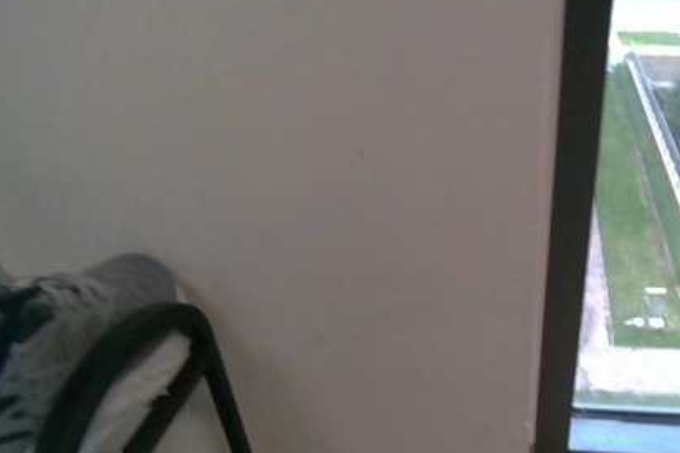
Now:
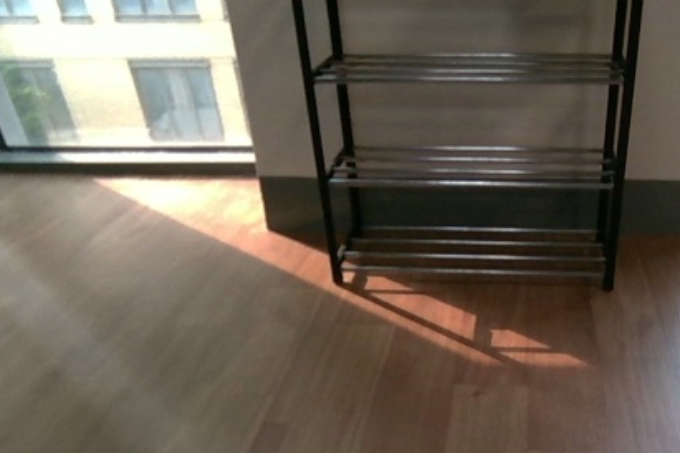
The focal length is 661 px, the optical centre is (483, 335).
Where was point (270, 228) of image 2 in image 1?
hidden
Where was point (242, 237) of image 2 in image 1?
hidden
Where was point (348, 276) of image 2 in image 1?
hidden
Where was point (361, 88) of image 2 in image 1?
hidden
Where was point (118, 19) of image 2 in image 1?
out of view
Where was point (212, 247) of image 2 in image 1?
hidden
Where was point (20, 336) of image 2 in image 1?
hidden
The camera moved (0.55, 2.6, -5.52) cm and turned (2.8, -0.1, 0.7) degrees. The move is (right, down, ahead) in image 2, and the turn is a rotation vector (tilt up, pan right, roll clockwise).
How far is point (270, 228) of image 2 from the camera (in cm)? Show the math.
Match in image 1: hidden, so can't triangulate
Estimated depth ≈ 135.5 cm
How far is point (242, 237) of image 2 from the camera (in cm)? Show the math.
Match in image 1: hidden, so can't triangulate
Estimated depth ≈ 134.6 cm
